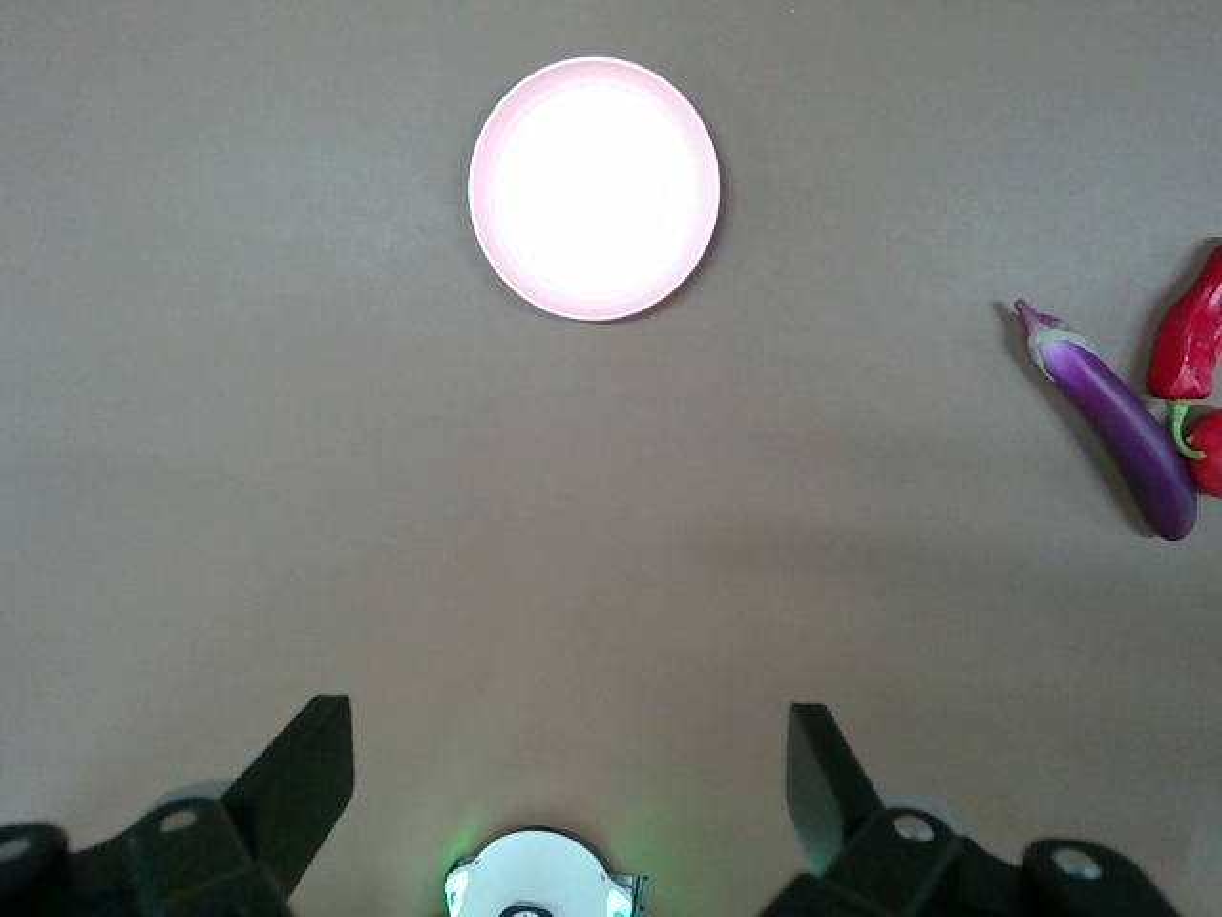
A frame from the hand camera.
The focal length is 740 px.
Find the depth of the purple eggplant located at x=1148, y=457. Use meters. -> 0.591 m
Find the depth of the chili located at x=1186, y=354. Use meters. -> 0.574 m
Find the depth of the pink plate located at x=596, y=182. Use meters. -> 0.597 m
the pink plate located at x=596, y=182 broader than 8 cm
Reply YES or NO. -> YES
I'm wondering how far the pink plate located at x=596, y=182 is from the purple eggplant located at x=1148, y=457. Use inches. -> 19.6 in
